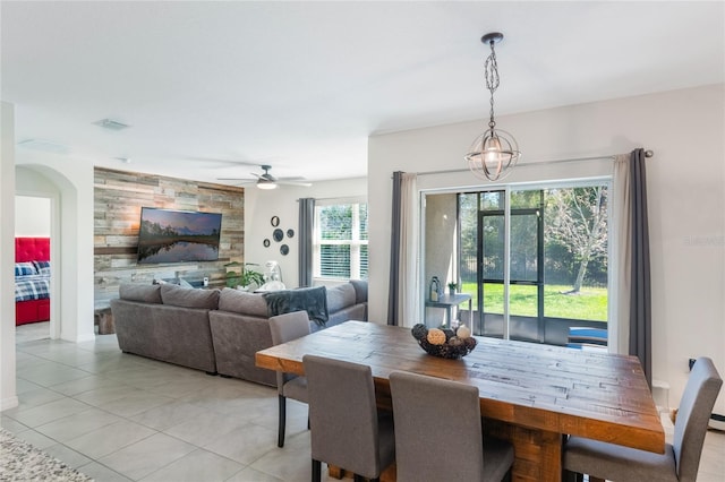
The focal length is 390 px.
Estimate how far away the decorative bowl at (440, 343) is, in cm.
237.9
